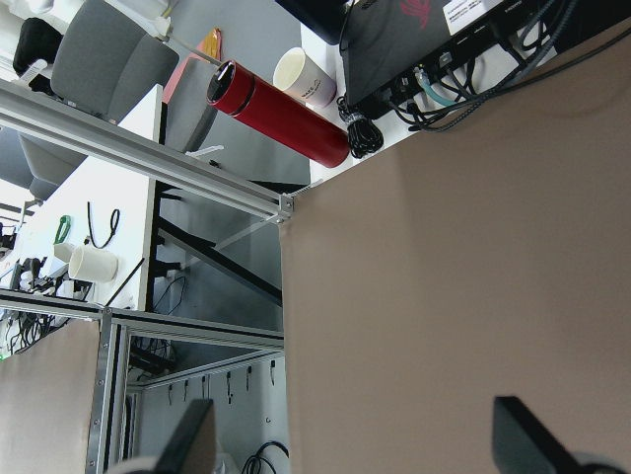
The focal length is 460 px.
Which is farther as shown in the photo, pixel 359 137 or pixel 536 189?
pixel 359 137

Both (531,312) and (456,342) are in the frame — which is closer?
(531,312)

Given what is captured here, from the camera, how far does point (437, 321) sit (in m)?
0.508

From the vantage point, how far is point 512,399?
11.9 centimetres

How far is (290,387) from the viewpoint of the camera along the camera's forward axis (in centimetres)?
67.2

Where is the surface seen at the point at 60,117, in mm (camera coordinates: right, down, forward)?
(-274, -131, 491)

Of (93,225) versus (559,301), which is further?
(93,225)

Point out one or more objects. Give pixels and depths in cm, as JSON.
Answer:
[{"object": "red flask", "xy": [280, 115], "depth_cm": 66.9}, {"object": "paper cup", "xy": [302, 76], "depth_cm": 75.3}]

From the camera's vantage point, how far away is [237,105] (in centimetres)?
62.8

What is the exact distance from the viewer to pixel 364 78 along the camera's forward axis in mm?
647

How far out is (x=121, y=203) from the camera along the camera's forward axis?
136.2 centimetres

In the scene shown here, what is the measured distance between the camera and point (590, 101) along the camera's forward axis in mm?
430

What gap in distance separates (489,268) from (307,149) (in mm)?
358

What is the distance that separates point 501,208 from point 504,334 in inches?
5.05

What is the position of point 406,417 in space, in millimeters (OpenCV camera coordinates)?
(101, 198, 511)

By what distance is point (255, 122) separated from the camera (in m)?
0.662

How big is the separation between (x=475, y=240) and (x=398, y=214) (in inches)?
4.75

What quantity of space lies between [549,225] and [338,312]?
0.969ft
